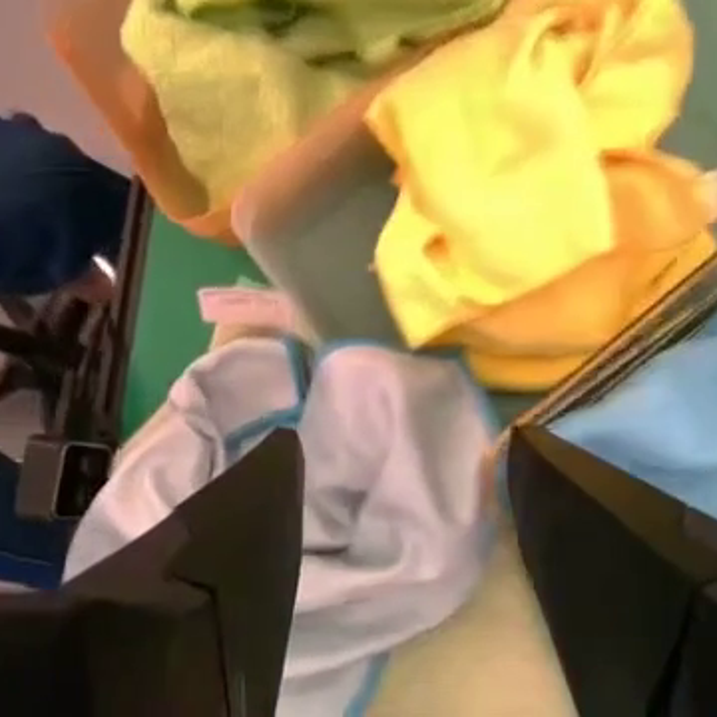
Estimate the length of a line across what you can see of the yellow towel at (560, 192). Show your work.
Physical span ~ 13.4 cm
Endpoints: (397, 202), (706, 184)
Span in the image = sqrt((706 - 397)**2 + (202 - 184)**2) = 310 px
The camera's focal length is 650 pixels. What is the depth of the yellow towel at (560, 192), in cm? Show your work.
Distance from the camera = focal length * physical span / span in the image = 650 * 13.4 / 310 = 28.1 cm
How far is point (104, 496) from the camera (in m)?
0.315
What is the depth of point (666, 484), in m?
0.255
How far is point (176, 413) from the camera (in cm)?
34.5
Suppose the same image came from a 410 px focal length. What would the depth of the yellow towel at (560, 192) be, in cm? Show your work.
Distance from the camera = focal length * physical span / span in the image = 410 * 13.4 / 310 = 17.7 cm
